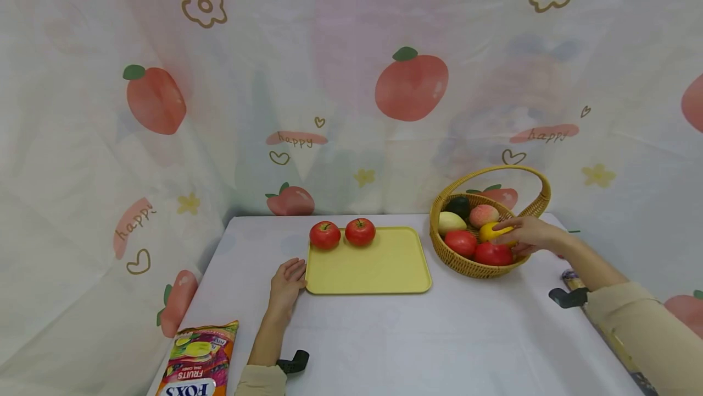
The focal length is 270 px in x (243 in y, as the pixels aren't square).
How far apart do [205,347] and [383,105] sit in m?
0.67

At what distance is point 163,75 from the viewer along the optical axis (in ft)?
1.90

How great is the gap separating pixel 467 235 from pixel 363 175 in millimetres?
309

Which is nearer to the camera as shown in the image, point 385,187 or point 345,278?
point 345,278

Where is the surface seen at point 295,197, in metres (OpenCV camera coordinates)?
(-0.132, -0.004, 0.816)

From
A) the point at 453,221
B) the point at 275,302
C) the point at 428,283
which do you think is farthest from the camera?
the point at 453,221

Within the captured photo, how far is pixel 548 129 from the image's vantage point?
609mm

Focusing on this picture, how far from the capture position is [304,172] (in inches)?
29.15

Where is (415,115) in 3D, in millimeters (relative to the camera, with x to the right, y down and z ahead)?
(174, -208, 601)

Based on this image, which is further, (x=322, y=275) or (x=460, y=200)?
(x=460, y=200)

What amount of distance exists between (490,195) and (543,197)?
0.541ft

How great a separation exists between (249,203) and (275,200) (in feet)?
0.30

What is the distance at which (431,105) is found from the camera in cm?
58.8

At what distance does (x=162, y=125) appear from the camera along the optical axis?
23.18 inches

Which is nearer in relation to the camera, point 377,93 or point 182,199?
point 377,93

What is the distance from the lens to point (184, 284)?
61.9 centimetres

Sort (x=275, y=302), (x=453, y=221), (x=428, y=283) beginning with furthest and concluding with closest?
(x=453, y=221), (x=428, y=283), (x=275, y=302)

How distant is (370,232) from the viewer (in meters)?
0.70

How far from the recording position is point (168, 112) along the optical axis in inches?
23.67

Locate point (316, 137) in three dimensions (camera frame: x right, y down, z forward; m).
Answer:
(-0.054, -0.166, 0.650)

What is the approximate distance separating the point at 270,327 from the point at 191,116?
56.4 cm

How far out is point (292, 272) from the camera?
658 mm

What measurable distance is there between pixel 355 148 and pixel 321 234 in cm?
26.4
